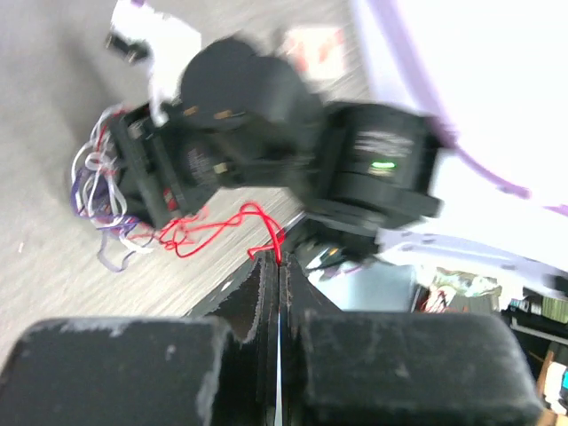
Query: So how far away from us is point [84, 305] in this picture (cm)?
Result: Roughly 35.6 cm.
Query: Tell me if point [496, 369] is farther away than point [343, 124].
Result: No.
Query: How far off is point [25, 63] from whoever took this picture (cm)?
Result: Roughly 30.3 cm.
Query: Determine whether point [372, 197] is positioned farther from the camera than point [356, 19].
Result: No.
